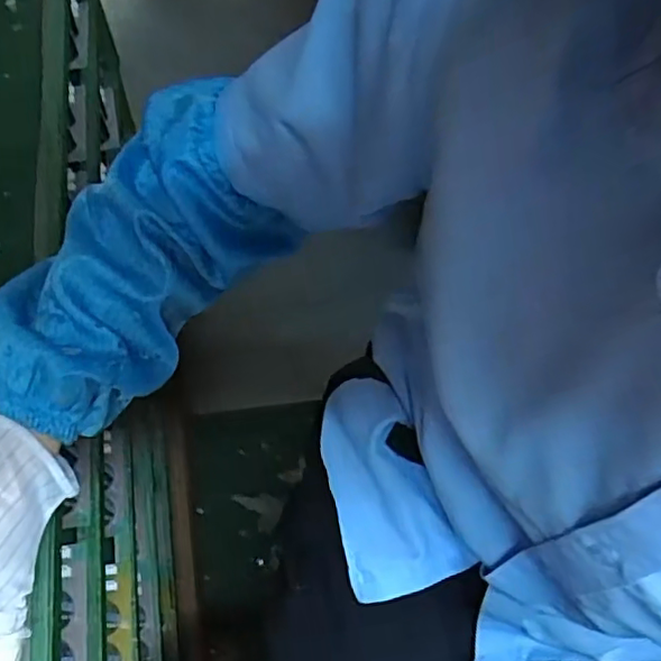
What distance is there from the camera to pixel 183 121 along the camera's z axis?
35.7 cm

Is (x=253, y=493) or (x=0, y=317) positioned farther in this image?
(x=253, y=493)

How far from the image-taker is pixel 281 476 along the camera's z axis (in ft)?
3.682

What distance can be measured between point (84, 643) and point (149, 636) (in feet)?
0.786

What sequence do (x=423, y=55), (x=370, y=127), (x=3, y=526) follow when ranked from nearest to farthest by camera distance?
(x=423, y=55) < (x=370, y=127) < (x=3, y=526)

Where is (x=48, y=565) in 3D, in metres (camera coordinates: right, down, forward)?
(-0.173, 0.144, 0.370)

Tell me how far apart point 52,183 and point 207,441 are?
2.228ft

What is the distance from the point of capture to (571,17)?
0.210 m

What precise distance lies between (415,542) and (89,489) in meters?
0.263

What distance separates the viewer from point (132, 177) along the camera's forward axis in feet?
1.224

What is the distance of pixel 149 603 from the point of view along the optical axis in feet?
2.295

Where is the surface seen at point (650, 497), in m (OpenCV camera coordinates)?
(0.108, 0.059, 0.244)

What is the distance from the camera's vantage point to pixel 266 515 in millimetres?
1079

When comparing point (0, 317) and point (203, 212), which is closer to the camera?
point (0, 317)

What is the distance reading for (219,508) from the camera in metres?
1.077

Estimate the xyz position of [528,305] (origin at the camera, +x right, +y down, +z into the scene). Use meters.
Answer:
(0.072, -0.008, 0.263)

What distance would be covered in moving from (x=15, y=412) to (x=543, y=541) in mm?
278

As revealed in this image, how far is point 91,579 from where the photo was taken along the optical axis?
19.08 inches

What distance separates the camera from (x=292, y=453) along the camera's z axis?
1.145 m

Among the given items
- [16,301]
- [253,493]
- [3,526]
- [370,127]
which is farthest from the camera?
[253,493]

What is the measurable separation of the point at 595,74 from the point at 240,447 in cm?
100.3

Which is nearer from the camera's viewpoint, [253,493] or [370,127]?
[370,127]

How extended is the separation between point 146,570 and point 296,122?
0.586m
